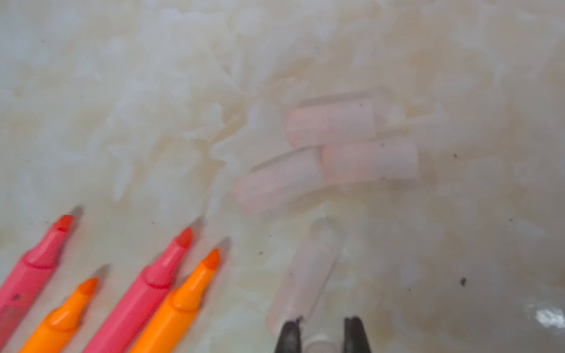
> How much farther into the scene does the point at x=245, y=290 lie than the point at x=516, y=339, in cm?
3.6cm.
> Going by depth from the camera, is the point at x=470, y=207 the nearer one relative to the point at x=165, y=202? True or false?
True.
> Distance of the point at x=96, y=311 from the lens, in cm?
18.1cm.
> The point at x=414, y=345 — depth, in cm?
13.1cm.
> Estimate the distance between the camera and the point at x=102, y=205. Answer in cm.
18.2cm.
